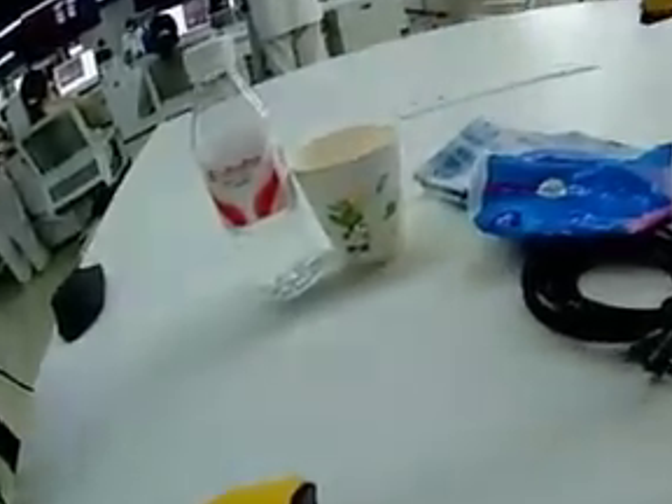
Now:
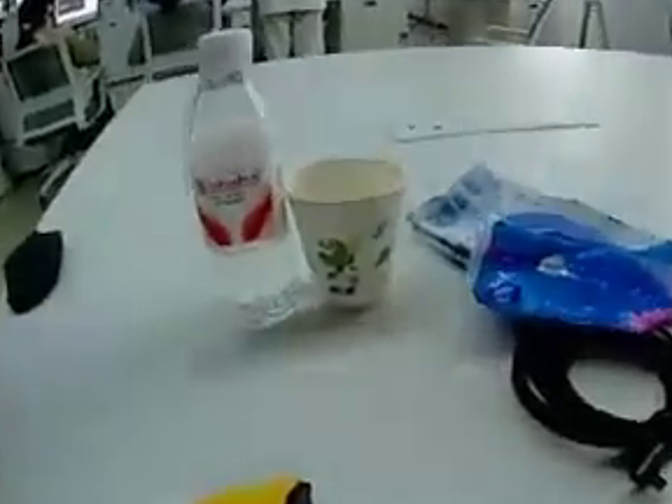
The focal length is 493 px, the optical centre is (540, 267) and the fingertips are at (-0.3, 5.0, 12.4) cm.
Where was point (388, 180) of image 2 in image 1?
[379, 137]
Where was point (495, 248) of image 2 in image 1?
[493, 181]
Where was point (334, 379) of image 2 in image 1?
[358, 328]
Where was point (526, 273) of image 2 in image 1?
[526, 200]
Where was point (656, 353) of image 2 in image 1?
[662, 251]
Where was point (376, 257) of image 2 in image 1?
[383, 211]
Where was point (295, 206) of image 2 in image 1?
[300, 179]
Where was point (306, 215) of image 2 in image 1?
[312, 185]
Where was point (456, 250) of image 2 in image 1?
[462, 195]
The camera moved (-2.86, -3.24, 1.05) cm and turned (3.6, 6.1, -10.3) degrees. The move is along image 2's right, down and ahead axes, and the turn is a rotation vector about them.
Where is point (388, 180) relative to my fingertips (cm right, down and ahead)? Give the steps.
Same point in image 1: (379, 137)
Lens distortion: too large to triangulate
Depth ≈ 29.9 cm
Right of the camera ≈ -9.6 cm
Down from the camera ≈ -5.5 cm
From the fingertips = (right, down, depth) − fingertips = (-9.6, -5.5, 29.9) − (-0.3, 5.0, 12.4) = (-9.3, -10.5, 17.5) cm
Would the fingertips close on that exact spot? no
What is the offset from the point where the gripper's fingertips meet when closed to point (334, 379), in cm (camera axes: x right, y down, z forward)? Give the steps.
Same point in image 1: (358, 328)
Lens distortion: too large to triangulate
Depth ≈ 25.3 cm
Right of the camera ≈ -11.5 cm
Down from the camera ≈ 6.2 cm
From the fingertips = (right, down, depth) − fingertips = (-11.5, 6.2, 25.3) − (-0.3, 5.0, 12.4) = (-11.2, 1.2, 12.9) cm
Would the fingertips close on that exact spot? no
